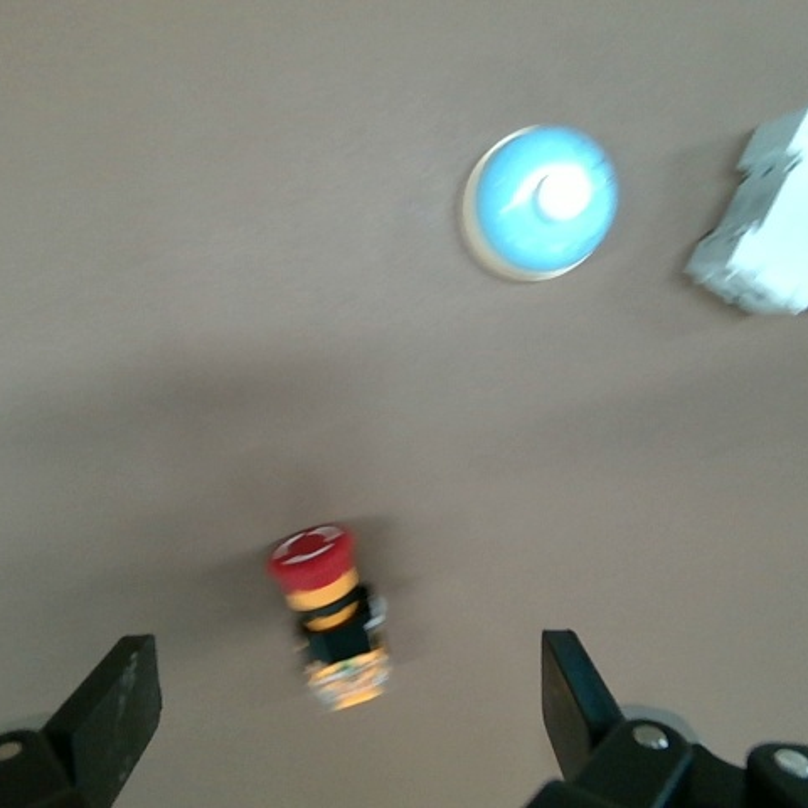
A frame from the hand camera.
### Looking at a see-through print of this image from the printed side, is the white breaker to the right or left of the red-and-yellow push button at (330, 615)?
right

### To put a marker next to the red-and-yellow push button at (330, 615) on the side farthest from the white breaker, should it go on the right or left of the red-and-yellow push button at (330, 615) in the photo?
left

### If you slide a sheet of paper down over the printed photo from its top edge, which of the white breaker or the red-and-yellow push button at (330, 615) gets hidden first?
the white breaker

